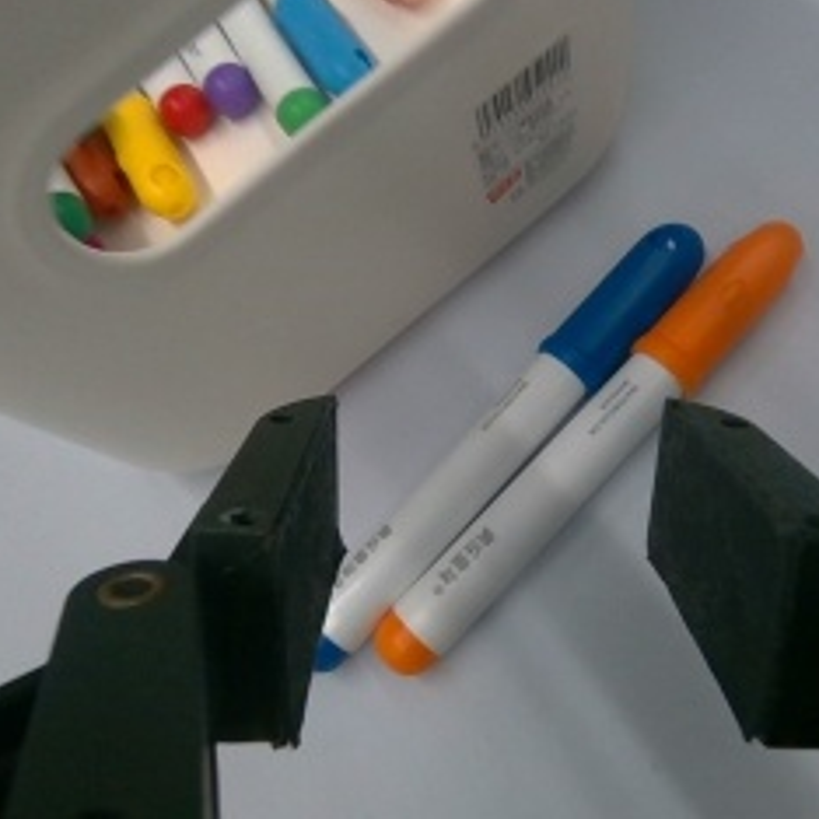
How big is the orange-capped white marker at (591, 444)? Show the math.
Real span ≈ 13.4 cm
Edge pixels: (386, 662), (792, 232)
Span in pixels = √((792 - 386)² + (662 - 232)²) = 591 px
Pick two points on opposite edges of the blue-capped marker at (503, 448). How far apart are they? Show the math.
Real span ≈ 1.4 cm
Edge pixels: (477, 424), (521, 464)
Span in pixels = √((521 - 477)² + (464 - 424)²) = 59 px
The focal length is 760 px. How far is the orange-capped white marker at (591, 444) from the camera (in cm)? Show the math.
Depth = focal length · real span / span in pixels = 760 · 13.4 / 591 = 17.2 cm
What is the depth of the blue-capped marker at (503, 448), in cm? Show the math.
Depth = focal length · real span / span in pixels = 760 · 1.4 / 59 = 18.0 cm
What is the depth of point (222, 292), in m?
0.138
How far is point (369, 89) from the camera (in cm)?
12.4
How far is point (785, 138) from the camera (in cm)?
19.9
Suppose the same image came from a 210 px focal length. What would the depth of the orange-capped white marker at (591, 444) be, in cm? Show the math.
Depth = focal length · real span / span in pixels = 210 · 13.4 / 591 = 4.8 cm
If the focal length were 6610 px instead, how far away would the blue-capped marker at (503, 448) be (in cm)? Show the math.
Depth = focal length · real span / span in pixels = 6610 · 1.4 / 59 = 156.8 cm
